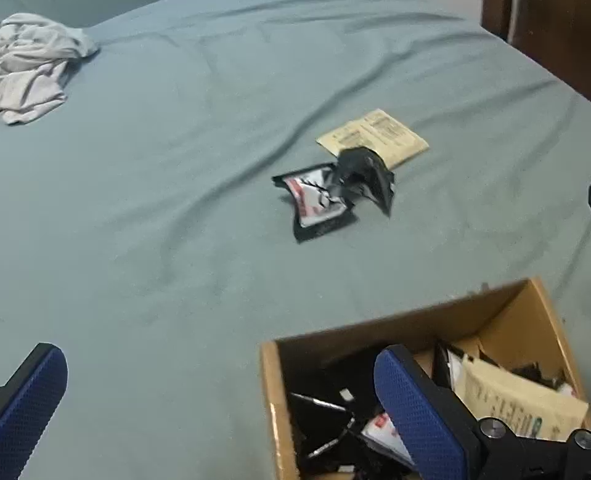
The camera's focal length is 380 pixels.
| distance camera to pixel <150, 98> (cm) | 45 |
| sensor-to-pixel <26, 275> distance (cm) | 28 |
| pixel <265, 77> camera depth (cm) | 46 |
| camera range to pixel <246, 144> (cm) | 38 |
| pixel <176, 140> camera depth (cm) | 39 |
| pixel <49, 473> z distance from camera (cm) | 18 |
